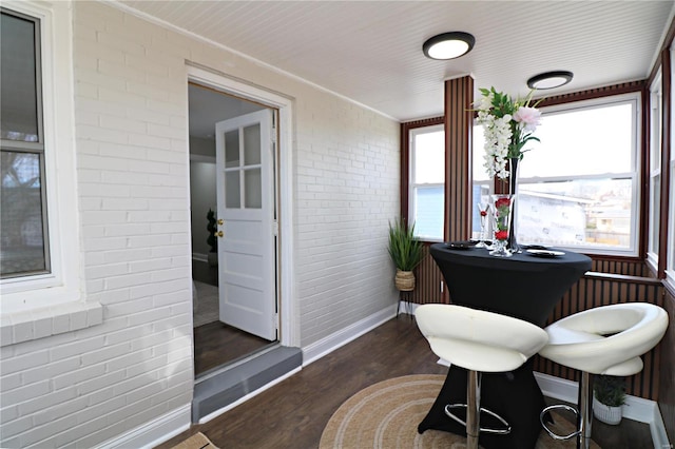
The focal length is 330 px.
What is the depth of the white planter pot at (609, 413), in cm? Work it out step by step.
Opposite edges: (592, 407), (622, 416)
True size: about 21.2 cm
Size in the image = sqrt((622 - 592)^2 + (416 - 407)^2) = 31 px
Depth = focal length * true size / size in the image = 330 * 21.2 / 31 = 225.7 cm
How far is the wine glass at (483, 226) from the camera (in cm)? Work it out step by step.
Opposite edges: (483, 203), (484, 244)
True size: about 27.2 cm
Size in the image = sqrt((484 - 483)^2 + (244 - 203)^2) = 41 px
Depth = focal length * true size / size in the image = 330 * 27.2 / 41 = 218.9 cm
